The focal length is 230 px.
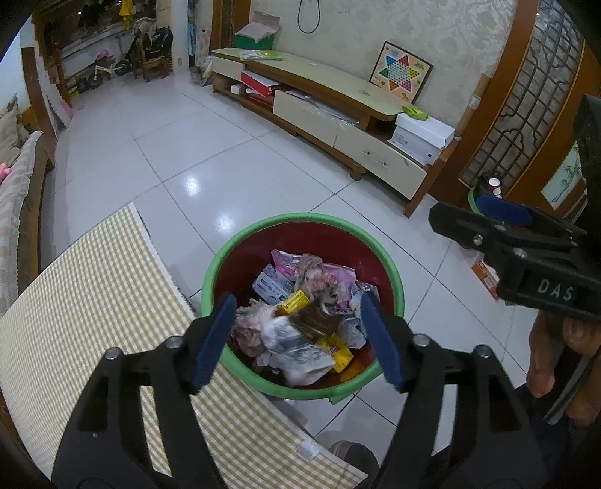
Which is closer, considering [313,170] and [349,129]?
[349,129]

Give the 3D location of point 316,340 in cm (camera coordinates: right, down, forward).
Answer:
(2.1, 12.9, 26.5)

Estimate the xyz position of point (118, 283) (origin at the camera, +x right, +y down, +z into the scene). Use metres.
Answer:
(-0.256, 0.066, 0.248)

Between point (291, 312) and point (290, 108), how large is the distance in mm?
1228

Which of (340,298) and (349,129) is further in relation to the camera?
(349,129)

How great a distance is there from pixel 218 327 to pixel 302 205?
3.044ft

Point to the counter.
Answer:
(94,301)

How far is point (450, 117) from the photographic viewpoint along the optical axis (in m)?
0.933

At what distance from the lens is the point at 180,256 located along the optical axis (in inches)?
30.48

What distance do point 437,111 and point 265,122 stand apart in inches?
42.32

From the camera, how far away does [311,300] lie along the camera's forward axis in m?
0.307

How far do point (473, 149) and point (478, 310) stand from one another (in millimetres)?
796

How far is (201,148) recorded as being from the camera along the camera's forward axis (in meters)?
1.153

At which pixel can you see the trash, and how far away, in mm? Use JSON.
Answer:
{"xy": [300, 323], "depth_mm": 269}

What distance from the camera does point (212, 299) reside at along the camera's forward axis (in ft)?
0.763

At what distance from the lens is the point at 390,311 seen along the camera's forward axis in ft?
0.943

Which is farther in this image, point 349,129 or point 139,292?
point 349,129

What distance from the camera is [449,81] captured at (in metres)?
0.807

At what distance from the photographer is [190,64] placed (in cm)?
215.3
